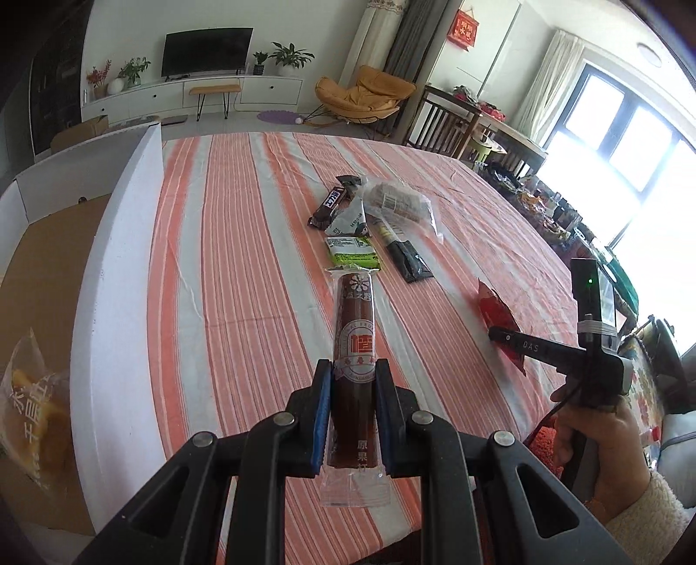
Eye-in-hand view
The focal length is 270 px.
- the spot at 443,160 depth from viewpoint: 72.7 cm
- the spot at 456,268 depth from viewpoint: 36.9 cm
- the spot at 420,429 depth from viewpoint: 7.1 cm
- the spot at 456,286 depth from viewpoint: 34.3 cm
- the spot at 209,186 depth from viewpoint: 33.5 cm
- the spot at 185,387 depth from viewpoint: 17.5 cm
